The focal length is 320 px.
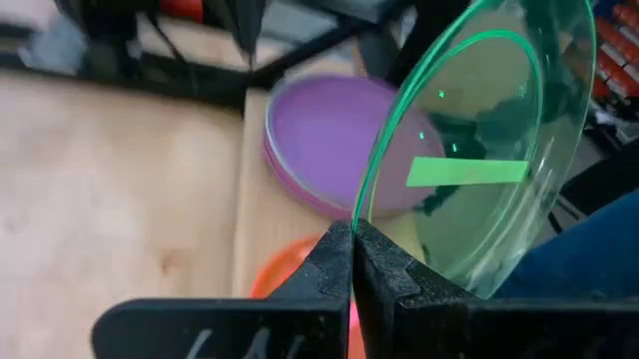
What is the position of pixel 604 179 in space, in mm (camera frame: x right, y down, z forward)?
(1483, -14, 1680)

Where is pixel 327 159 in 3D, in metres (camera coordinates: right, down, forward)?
(0.006, -0.025, 0.344)

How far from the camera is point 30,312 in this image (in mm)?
245

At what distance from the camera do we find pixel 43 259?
268 mm

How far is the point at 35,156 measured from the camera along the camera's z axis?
0.318 metres

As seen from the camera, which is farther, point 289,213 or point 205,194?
point 205,194

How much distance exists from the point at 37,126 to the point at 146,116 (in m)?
0.104

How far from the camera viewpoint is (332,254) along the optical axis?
0.256 feet

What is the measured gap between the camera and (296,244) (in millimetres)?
285

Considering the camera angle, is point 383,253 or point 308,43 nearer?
point 383,253

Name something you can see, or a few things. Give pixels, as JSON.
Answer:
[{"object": "green plate", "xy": [479, 150]}]

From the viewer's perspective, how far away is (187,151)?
1.246ft

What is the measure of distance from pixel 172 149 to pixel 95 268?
0.152 m

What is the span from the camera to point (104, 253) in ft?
0.939

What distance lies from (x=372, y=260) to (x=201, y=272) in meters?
0.267

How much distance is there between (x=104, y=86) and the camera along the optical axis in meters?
0.396

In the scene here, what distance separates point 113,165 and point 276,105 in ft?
0.602

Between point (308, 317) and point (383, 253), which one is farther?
point (383, 253)
